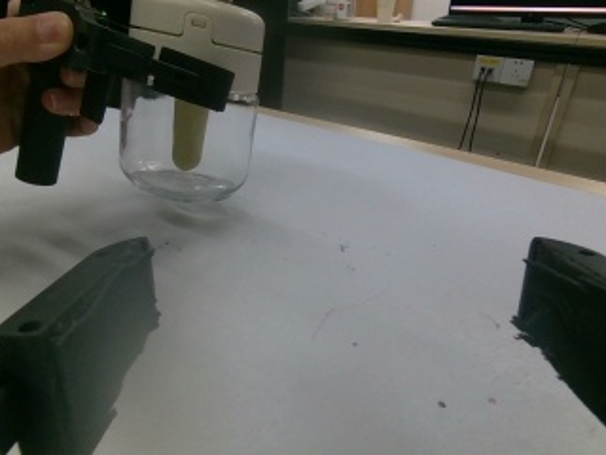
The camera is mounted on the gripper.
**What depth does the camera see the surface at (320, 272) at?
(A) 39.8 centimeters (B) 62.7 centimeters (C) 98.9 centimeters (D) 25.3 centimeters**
(D) 25.3 centimeters

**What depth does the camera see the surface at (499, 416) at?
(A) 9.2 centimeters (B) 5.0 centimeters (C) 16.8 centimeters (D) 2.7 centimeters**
(C) 16.8 centimeters

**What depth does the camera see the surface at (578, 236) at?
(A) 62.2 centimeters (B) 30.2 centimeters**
(B) 30.2 centimeters

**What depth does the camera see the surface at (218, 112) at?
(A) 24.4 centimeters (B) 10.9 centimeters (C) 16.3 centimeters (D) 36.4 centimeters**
(A) 24.4 centimeters

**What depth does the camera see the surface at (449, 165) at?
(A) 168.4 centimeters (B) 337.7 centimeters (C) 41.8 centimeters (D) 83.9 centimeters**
(C) 41.8 centimeters

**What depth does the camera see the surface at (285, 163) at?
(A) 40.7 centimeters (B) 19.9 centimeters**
(A) 40.7 centimeters

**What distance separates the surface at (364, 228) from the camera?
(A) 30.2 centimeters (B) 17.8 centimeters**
(A) 30.2 centimeters

